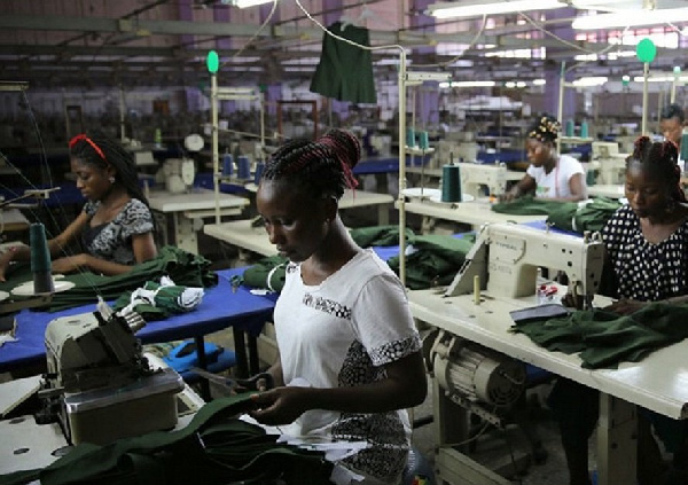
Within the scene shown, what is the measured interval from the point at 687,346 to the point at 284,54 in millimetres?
6922

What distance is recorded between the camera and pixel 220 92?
5.32 metres

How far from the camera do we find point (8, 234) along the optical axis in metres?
5.47

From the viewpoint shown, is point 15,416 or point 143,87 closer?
point 15,416

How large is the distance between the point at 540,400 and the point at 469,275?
1.22 meters

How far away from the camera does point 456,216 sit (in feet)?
16.4

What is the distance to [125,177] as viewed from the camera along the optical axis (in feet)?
10.9

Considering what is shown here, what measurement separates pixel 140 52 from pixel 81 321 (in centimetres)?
657

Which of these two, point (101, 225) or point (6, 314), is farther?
point (101, 225)

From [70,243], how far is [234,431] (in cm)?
237

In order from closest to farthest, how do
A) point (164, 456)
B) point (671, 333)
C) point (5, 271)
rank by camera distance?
point (164, 456), point (671, 333), point (5, 271)

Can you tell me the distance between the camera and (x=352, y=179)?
6.06 ft

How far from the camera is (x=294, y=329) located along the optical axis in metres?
1.71

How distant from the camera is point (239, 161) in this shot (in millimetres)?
5484

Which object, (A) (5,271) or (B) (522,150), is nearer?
(A) (5,271)

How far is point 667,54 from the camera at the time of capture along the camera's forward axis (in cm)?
818

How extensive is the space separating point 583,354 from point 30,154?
304 inches

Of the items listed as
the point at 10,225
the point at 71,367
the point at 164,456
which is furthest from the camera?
the point at 10,225

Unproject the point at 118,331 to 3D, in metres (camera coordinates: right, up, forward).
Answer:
(-0.52, -0.21, 1.64)

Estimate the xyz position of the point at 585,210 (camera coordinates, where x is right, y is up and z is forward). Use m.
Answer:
(1.46, 0.19, 4.28)

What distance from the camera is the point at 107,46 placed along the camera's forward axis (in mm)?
7648

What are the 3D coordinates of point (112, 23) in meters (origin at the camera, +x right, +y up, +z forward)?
(-1.90, 1.80, 5.82)

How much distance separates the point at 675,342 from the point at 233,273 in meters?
2.03
